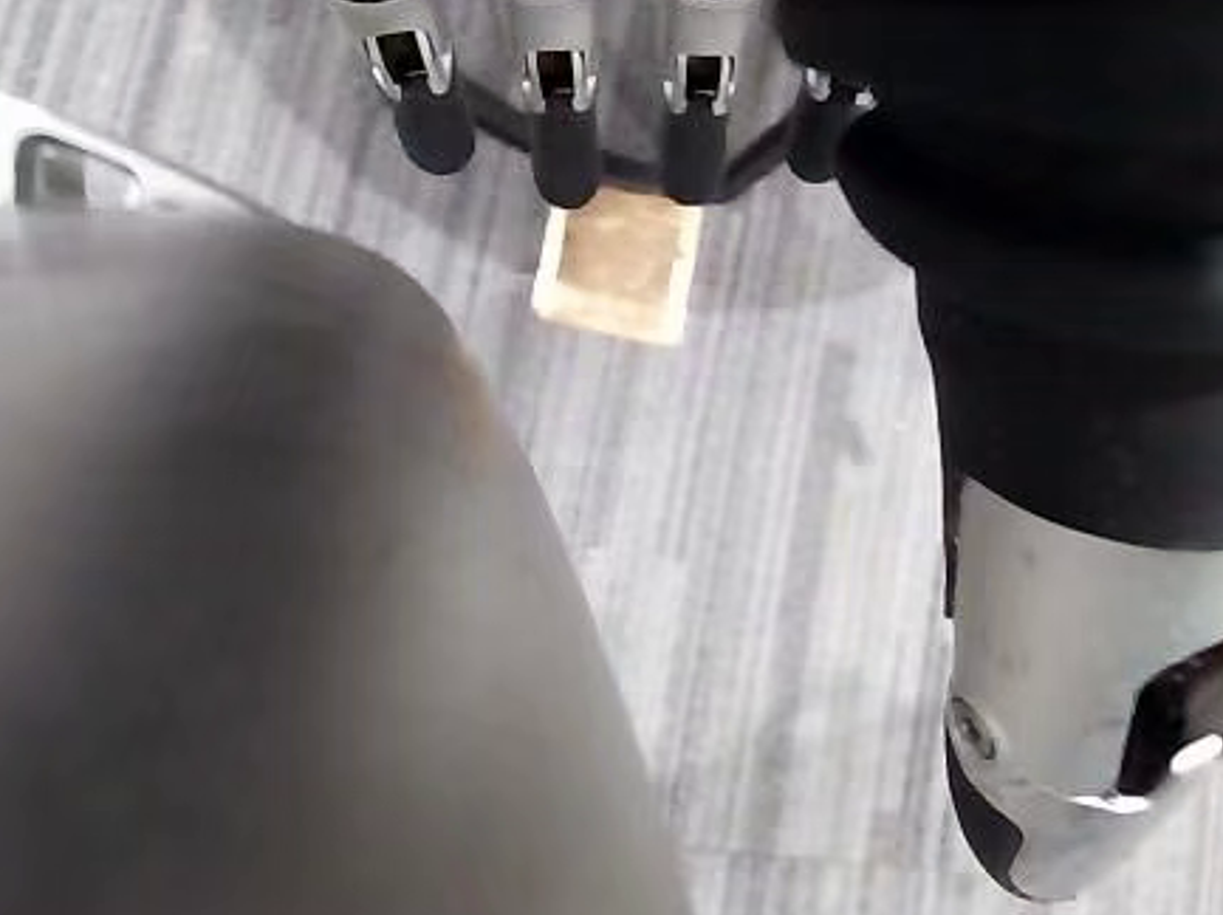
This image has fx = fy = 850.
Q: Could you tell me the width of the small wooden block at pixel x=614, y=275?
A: 11.4 cm
